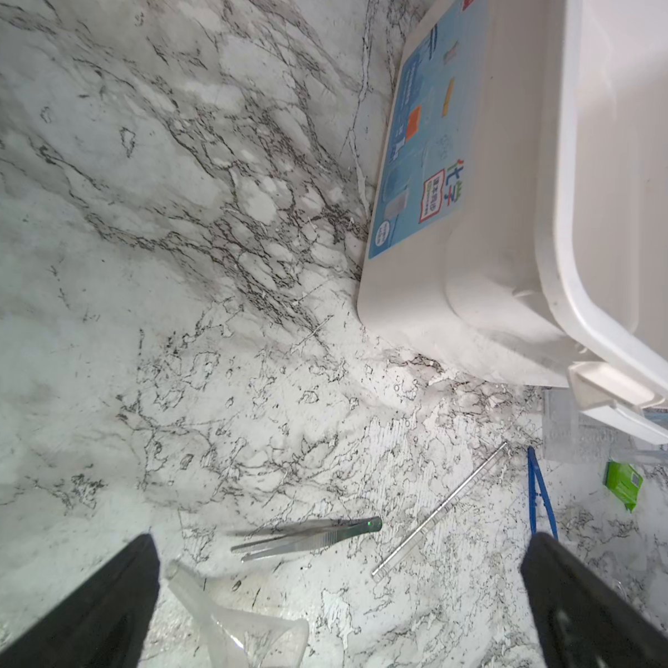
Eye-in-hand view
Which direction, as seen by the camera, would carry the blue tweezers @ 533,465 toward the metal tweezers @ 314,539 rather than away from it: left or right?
left
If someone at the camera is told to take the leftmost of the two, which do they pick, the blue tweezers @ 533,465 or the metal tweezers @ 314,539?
the metal tweezers
